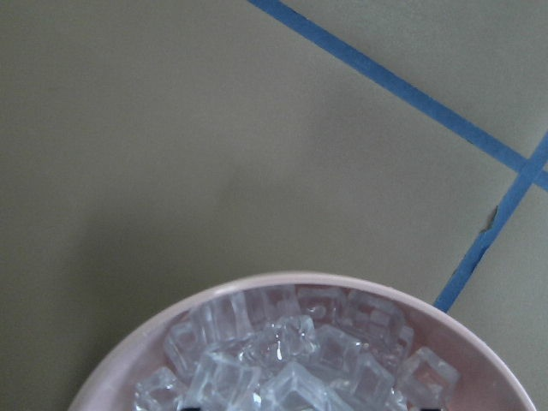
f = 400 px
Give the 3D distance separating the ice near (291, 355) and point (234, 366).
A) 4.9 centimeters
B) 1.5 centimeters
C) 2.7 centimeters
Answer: C
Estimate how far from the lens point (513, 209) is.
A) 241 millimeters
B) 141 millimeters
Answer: A
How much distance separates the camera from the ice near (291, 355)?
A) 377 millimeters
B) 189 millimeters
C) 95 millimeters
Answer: B
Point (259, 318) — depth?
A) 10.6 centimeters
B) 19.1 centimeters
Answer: B
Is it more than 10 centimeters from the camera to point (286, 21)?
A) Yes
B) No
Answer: A
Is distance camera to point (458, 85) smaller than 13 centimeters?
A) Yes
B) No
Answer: B
